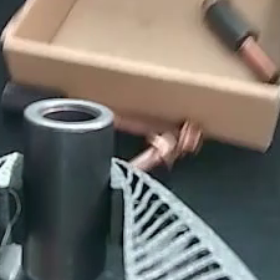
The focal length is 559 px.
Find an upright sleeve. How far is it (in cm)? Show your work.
Pixel: (67, 210)
Endpoints: (25, 192), (108, 191)
Span in pixels = √((108 - 25)² + (192 - 191)²) = 83 px
Real span ≈ 1.8 cm
Distance = focal length × real span / span in pixels = 559 × 1.8 / 83 = 12.1 cm
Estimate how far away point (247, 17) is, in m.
0.390
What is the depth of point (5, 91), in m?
0.326
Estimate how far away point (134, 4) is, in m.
0.406
